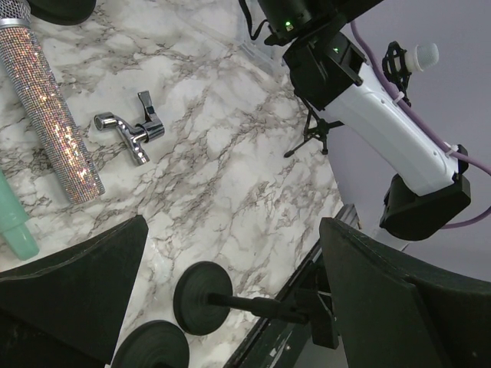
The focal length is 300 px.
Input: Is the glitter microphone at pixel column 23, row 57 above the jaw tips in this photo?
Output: Yes
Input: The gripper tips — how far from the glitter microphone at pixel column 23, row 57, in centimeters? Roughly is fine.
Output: 30
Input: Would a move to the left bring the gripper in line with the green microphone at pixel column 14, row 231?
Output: Yes
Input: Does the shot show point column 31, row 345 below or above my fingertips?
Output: Below
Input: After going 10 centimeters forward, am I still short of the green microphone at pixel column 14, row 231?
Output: No
